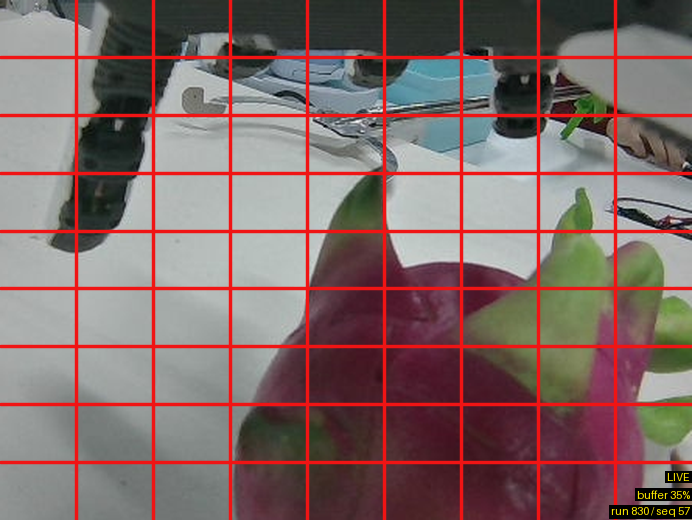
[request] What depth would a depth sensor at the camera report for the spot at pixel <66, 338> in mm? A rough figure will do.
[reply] 289 mm
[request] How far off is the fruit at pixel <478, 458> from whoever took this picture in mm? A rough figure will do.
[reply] 144 mm
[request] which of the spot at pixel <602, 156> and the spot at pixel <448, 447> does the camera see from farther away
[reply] the spot at pixel <602, 156>
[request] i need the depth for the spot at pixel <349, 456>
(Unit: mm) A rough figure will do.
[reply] 150 mm
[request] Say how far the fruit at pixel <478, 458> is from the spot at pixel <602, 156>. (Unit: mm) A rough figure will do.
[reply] 1031 mm
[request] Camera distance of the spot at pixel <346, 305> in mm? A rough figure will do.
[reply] 184 mm
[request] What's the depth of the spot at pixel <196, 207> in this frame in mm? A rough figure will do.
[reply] 426 mm
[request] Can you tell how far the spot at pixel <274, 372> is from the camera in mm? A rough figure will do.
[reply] 186 mm
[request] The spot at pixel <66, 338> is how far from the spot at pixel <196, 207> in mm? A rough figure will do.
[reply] 153 mm
